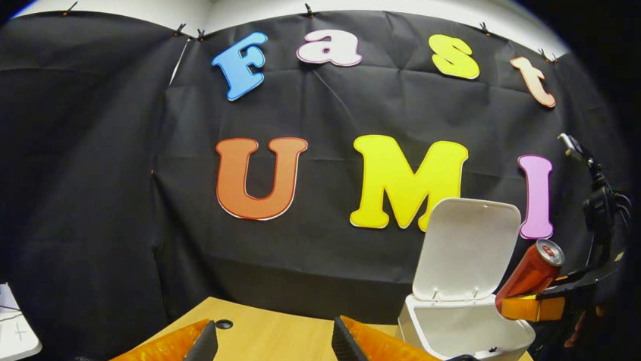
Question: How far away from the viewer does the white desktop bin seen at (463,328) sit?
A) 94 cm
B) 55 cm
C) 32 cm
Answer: C

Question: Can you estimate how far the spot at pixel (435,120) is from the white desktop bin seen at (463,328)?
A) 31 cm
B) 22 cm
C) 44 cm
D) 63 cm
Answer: D

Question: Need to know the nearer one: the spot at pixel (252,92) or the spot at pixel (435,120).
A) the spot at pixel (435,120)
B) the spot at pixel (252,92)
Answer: A

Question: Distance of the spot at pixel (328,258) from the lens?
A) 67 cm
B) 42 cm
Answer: A

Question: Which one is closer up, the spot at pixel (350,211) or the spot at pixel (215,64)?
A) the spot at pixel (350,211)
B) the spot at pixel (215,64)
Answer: A

